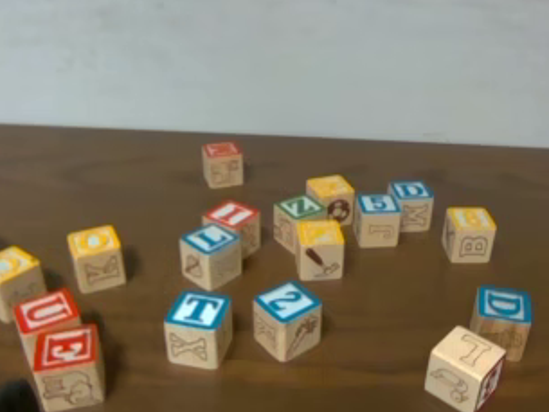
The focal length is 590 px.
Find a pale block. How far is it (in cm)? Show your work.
Location: (467, 358)
Opposite edges: (446, 401), (480, 338)
Span in pixels = √((480 - 446)² + (401 - 338)²) = 72 px
True span ≈ 3.9 cm
Depth = focal length × true span / span in pixels = 590 × 3.9 / 72 = 32.0 cm
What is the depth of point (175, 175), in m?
0.534
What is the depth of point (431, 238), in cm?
46.3
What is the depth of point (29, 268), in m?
0.353
